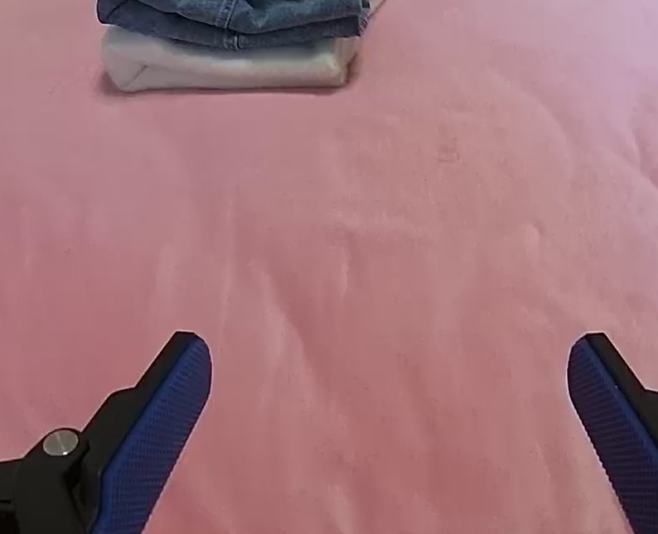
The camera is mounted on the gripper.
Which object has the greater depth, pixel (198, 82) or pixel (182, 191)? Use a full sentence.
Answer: Comparing pixel (182, 191) and pixel (198, 82), the more distant object is pixel (198, 82).
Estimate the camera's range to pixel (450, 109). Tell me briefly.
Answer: Pixel (450, 109) sits 45.3 cm from the camera.
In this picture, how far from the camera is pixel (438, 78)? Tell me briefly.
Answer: The scene depth at pixel (438, 78) is 48.3 cm.
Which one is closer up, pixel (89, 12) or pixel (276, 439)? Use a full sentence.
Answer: Looking at pixel (89, 12) and pixel (276, 439), what sits nearer the lens is pixel (276, 439).
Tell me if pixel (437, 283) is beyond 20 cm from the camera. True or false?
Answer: True.
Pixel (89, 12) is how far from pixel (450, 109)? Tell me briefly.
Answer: The straight-line distance between pixel (450, 109) and pixel (89, 12) is 50.4 cm.
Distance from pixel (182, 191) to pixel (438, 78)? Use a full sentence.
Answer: The vector from pixel (438, 78) to pixel (182, 191) has a length of 27.7 cm.
